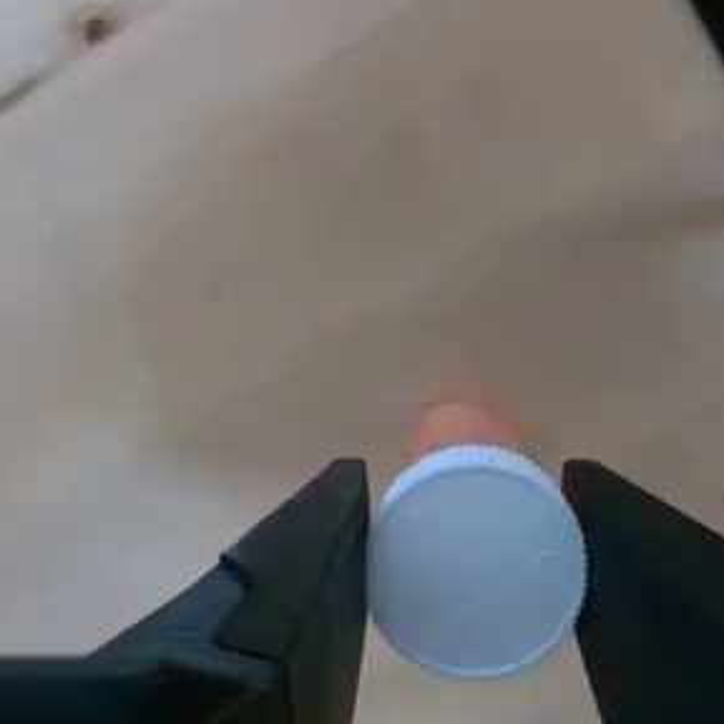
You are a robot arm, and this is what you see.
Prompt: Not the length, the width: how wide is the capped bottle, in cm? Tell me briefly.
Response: 2.5 centimetres

